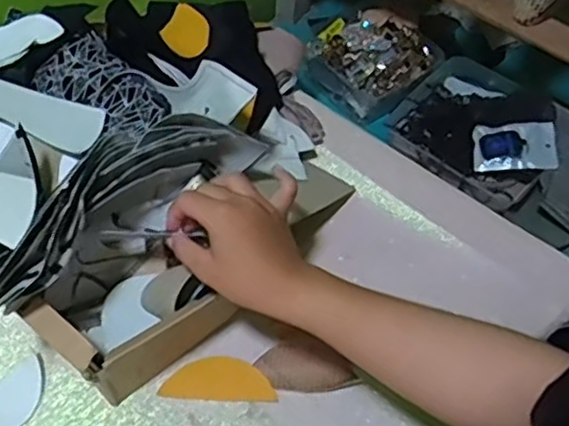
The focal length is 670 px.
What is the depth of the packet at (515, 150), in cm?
86.4
